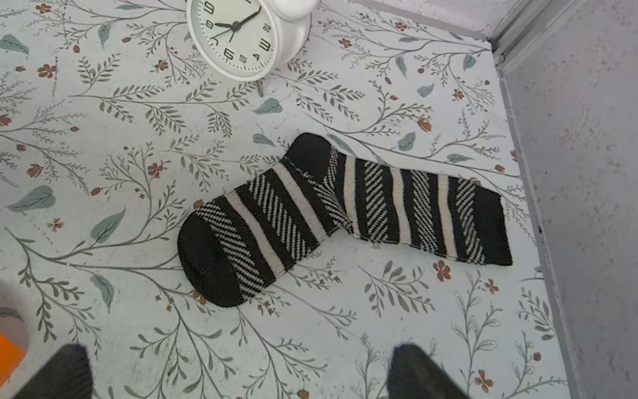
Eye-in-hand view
### Please give distance of the point at (x=450, y=186) from the striped sock @ (x=343, y=215).
13.0 cm.

### What's the camera depth reading for the point at (x=80, y=268)?
28.6 cm.

### What depth would a depth sensor at the camera report for the striped sock @ (x=343, y=215)?
36.4 cm.

### Depth estimate for the point at (x=413, y=258), please.
39.4 cm.

### What's the distance between the point at (x=185, y=143) and the point at (x=80, y=268)?
13.3 cm.

